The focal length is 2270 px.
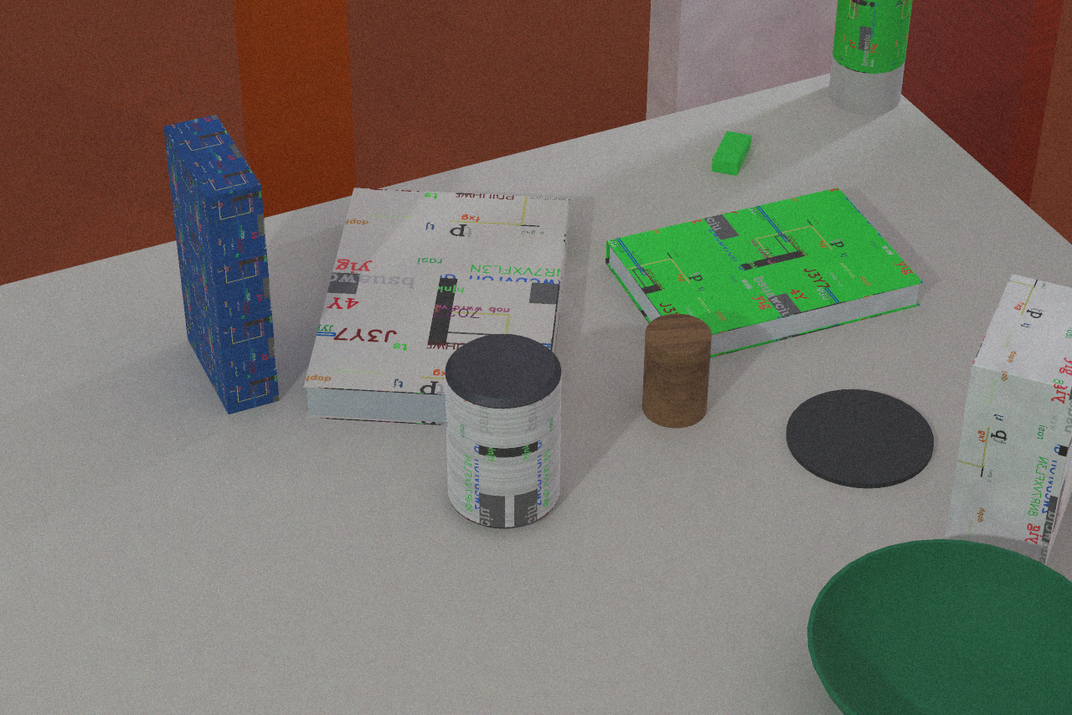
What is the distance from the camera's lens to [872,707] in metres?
1.354

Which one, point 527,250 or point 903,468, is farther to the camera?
point 527,250

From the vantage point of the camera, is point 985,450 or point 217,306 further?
point 217,306

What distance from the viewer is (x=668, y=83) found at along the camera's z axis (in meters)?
2.935

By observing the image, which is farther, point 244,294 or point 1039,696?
point 244,294

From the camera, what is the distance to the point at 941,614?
140.3 centimetres

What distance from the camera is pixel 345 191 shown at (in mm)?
3121

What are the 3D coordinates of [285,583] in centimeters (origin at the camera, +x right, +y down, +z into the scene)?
(-15.9, 14.4, 144.3)

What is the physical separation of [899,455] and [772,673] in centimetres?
22.4

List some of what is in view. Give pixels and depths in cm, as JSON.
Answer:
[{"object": "book", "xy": [766, 270], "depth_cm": 167.4}, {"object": "box", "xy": [223, 262], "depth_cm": 149.6}]

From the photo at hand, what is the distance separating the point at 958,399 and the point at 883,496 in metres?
0.120

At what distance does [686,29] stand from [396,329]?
1.353 m

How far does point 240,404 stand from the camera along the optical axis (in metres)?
1.573

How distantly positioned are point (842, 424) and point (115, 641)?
51.3cm

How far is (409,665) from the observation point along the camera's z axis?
1388 mm

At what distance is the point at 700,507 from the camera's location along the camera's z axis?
1502mm

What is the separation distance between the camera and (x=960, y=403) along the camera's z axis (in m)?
1.588

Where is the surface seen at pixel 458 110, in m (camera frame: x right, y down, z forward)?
(-0.116, -0.371, 3.411)
